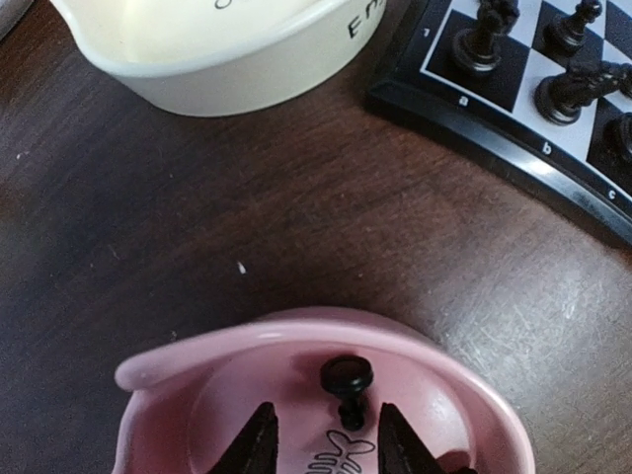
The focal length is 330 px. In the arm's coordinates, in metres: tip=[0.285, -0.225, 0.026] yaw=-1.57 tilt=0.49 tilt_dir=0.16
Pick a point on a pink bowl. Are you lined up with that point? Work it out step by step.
Pink bowl: pixel (198, 387)
Going straight down, the gripper lands at: (330, 410)
Gap right in the picture ≈ -0.045 m
Gap up in the picture ≈ 0.004 m
Picture right, in the arm's axes = (cos(yaw), sin(yaw)) = (cos(-1.57), sin(-1.57)) = (0.001, -1.000)
Picture up, in the arm's axes = (-sin(yaw), cos(yaw)) = (1.000, 0.001)
Move = gap right × picture right + gap up × picture up = -0.045 × (0.001, -1.000) + 0.004 × (1.000, 0.001) = (0.004, 0.045) m
New position = tip + move = (0.285, -0.225) + (0.004, 0.045) = (0.289, -0.180) m
Length of the move = √(0.004² + 0.045²) = 0.045 m
Lined up (within 0.02 m)? 0.045 ≥ 0.02, so no
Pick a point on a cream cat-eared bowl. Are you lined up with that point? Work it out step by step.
Cream cat-eared bowl: pixel (202, 58)
Going straight down, the gripper lands at: (330, 410)
Gap right in the picture ≈ -0.032 m
Gap up in the picture ≈ 0.102 m
Picture right, in the arm's axes = (cos(yaw), sin(yaw)) = (cos(-1.57), sin(-1.57)) = (0.001, -1.000)
Picture up, in the arm's axes = (-sin(yaw), cos(yaw)) = (1.000, 0.001)
Move = gap right × picture right + gap up × picture up = -0.032 × (0.001, -1.000) + 0.102 × (1.000, 0.001) = (0.102, 0.032) m
New position = tip + move = (0.285, -0.225) + (0.102, 0.032) = (0.387, -0.193) m
Length of the move = √(0.102² + 0.032²) = 0.107 m
Lined up (within 0.02 m)? 0.107 ≥ 0.02, so no
